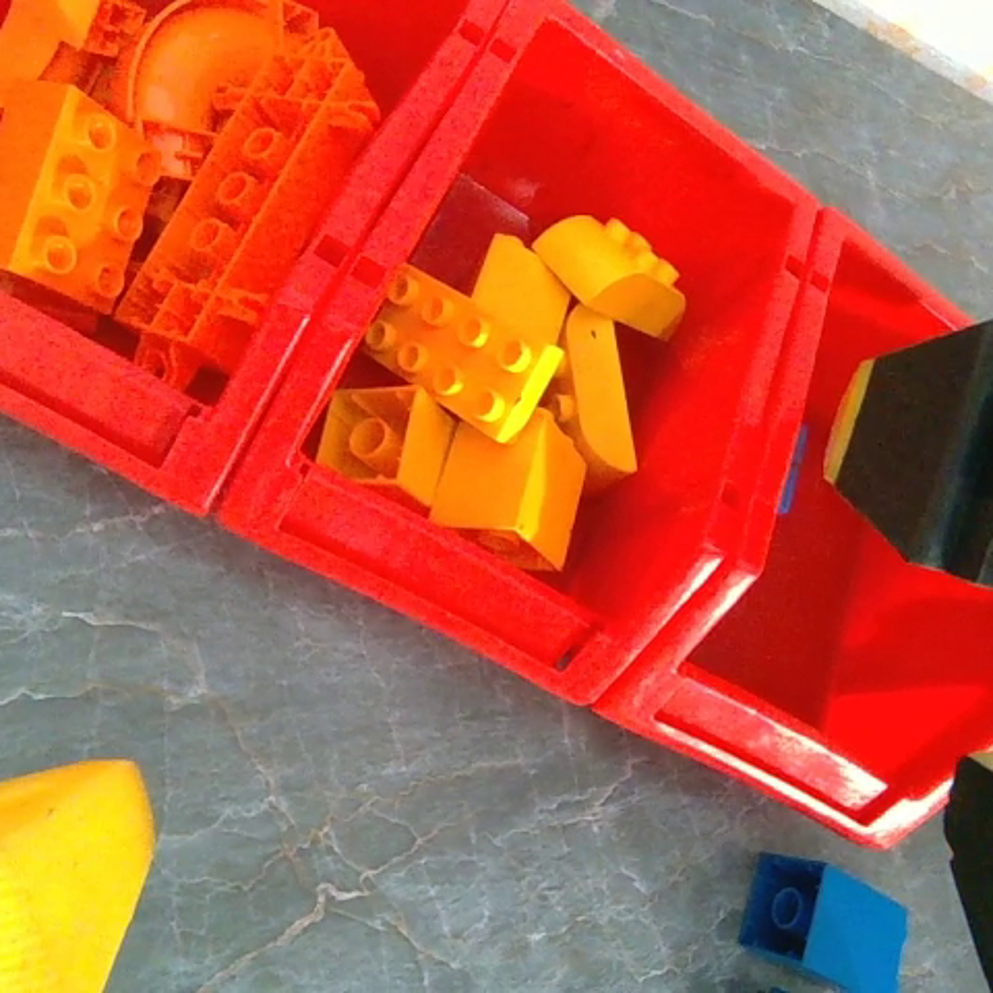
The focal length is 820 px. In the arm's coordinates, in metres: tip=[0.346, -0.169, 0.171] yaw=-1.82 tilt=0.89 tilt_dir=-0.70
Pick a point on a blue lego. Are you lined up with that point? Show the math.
Blue lego: at (820, 921)
Going straight down, the gripper lands at: (280, 785)
Offset right in the picture ≈ 0.162 m
Offset up in the picture ≈ -0.042 m
Picture right, in the arm's axes = (cos(yaw), sin(yaw)) = (cos(-1.82), sin(-1.82)) = (-0.247, -0.969)
Picture up, in the arm's axes = (-sin(yaw), cos(yaw)) = (0.969, -0.247)
Move = offset right · picture right + offset up · picture up = 0.162 · (-0.247, -0.969) + (-0.042) · (0.969, -0.247) = (-0.081, -0.147) m
Goal = tip + move = (0.346, -0.169) + (-0.081, -0.147) = (0.265, -0.316) m
Length of the move = √((-0.081)² + (-0.147)²) = 0.168 m
Lined up (within 0.02 m)? 0.168 ≥ 0.02, so no
